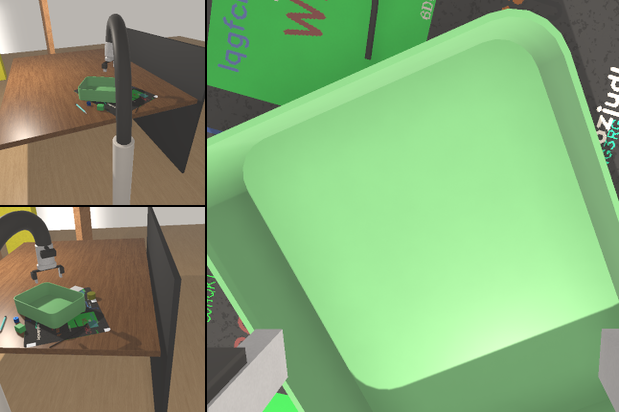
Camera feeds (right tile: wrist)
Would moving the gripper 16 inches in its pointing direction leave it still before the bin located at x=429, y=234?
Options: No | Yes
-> No
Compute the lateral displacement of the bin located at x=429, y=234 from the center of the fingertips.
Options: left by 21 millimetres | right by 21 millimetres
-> left by 21 millimetres
